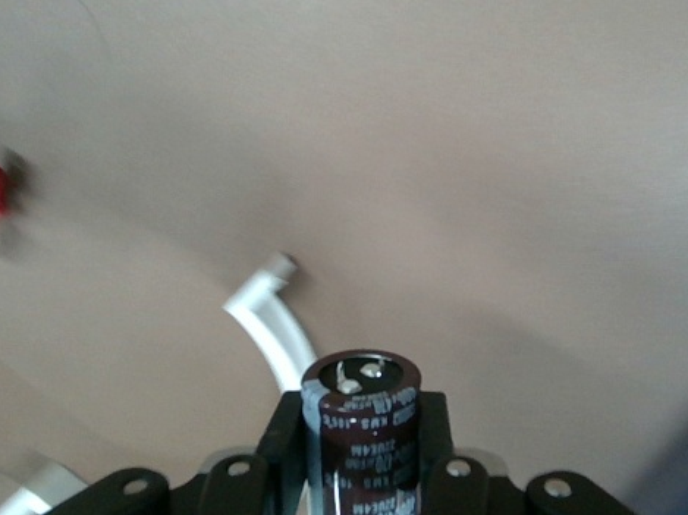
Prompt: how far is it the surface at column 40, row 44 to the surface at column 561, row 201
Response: 9.1 inches

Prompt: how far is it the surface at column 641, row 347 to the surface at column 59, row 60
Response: 11.2 inches

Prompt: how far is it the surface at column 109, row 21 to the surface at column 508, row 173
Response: 7.0 inches

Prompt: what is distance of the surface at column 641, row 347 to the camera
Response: 9.7 inches

